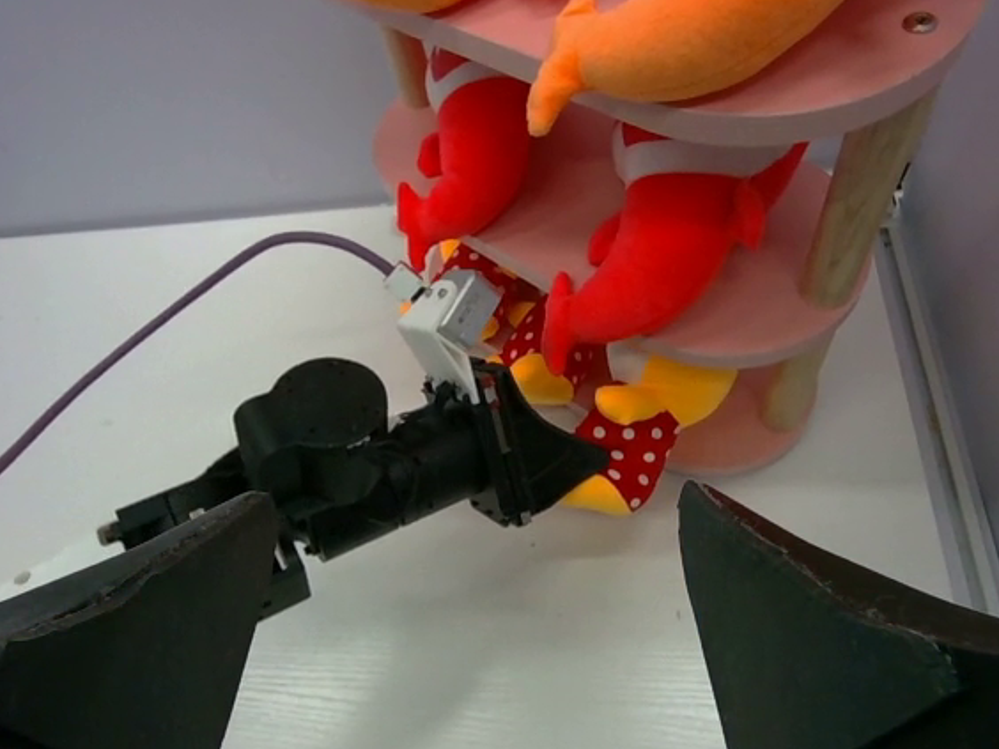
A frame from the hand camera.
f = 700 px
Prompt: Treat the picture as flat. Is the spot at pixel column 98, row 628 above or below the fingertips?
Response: below

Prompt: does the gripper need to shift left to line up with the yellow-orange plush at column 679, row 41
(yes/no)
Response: no

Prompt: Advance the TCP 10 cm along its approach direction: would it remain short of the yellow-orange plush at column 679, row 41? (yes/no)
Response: yes

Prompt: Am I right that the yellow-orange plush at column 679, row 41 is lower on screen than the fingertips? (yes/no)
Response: no

